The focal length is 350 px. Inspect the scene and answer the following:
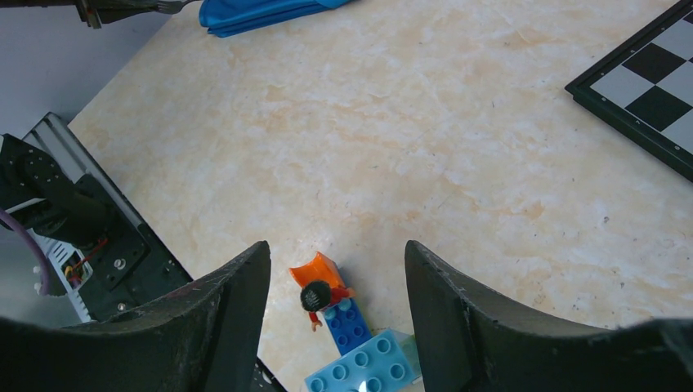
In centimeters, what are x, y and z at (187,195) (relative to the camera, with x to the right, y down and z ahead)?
(-20.9, -0.4, 46.2)

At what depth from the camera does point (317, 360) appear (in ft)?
1.10

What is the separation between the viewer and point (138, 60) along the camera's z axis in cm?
61.4

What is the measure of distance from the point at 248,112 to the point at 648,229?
1.500ft

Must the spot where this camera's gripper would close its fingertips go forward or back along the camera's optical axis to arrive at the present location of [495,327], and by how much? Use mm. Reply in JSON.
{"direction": "back", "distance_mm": 84}

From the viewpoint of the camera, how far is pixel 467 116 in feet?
1.26

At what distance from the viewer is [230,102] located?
50.4cm

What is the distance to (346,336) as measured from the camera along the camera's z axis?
31.5cm

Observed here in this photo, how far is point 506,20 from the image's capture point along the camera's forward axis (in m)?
0.42

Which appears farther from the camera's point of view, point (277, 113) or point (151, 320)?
point (277, 113)

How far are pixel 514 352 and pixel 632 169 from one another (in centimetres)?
35.2

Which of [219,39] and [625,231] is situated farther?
[219,39]

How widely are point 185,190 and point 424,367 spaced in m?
0.43

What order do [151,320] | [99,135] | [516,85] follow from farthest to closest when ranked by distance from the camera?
[99,135] > [516,85] > [151,320]

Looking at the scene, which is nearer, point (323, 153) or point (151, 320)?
point (151, 320)

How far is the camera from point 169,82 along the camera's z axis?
564mm

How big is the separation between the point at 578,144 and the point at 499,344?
1.146 ft

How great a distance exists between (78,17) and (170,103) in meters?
0.24

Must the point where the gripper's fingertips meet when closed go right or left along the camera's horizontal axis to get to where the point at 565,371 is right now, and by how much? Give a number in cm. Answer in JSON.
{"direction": "right", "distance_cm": 3.4}

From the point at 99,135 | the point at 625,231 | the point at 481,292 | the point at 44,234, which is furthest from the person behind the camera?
the point at 99,135

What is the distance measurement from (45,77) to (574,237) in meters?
0.81

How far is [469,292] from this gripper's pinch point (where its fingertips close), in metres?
0.07

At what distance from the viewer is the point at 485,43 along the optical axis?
41.3 cm

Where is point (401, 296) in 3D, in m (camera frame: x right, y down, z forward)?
(0.052, 0.093, 0.335)

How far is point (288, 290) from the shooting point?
37.1cm

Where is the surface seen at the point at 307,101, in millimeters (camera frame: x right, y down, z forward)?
(-51, -126, 461)

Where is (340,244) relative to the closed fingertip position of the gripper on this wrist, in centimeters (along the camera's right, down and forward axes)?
(-0.3, 2.8, 22.4)
